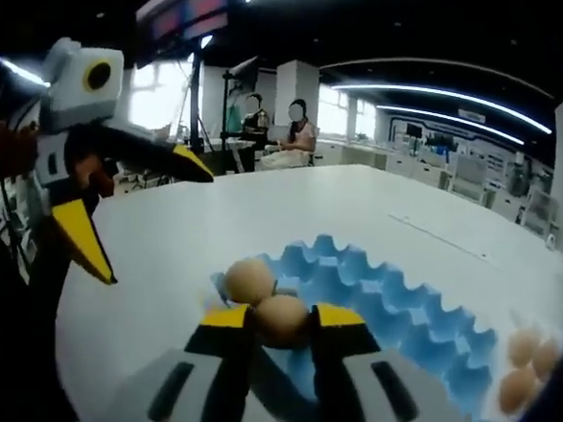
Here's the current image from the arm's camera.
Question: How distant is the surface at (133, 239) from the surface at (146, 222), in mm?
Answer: around 60 millimeters

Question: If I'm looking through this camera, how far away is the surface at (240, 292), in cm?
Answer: around 13.1 centimeters

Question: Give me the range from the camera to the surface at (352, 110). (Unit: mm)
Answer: around 5253 millimeters

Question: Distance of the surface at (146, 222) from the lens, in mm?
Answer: around 296 millimeters

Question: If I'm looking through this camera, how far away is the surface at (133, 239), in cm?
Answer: around 24.3 centimeters

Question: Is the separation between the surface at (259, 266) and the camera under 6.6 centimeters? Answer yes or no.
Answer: no

